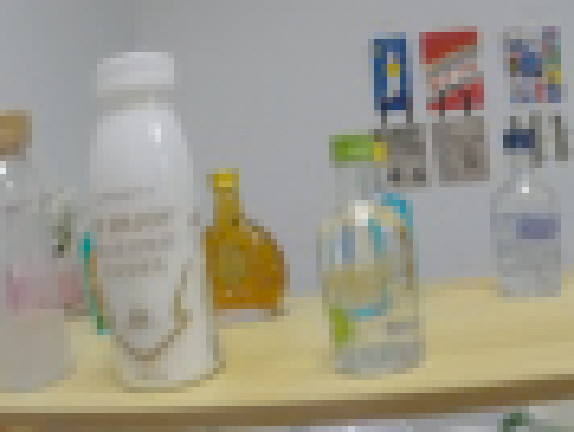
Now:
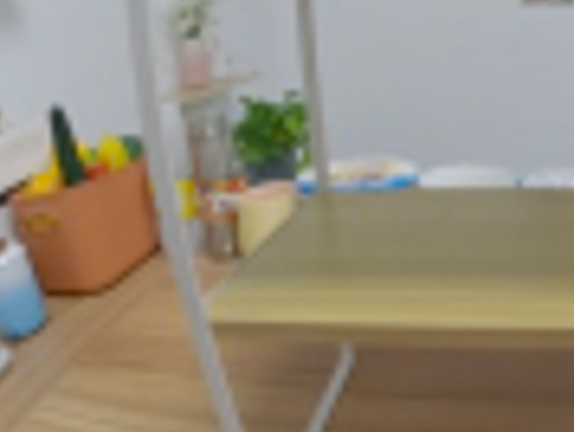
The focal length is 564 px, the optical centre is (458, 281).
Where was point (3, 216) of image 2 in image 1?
out of view
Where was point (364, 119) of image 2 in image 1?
hidden
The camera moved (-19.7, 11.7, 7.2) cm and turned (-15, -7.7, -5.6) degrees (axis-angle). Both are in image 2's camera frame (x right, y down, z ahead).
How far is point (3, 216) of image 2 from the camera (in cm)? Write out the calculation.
In image 1: out of view, so can't triangulate
Estimated depth ≈ 58.1 cm
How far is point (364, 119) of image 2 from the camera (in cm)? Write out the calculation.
In image 1: hidden, so can't triangulate
Estimated depth ≈ 201.7 cm
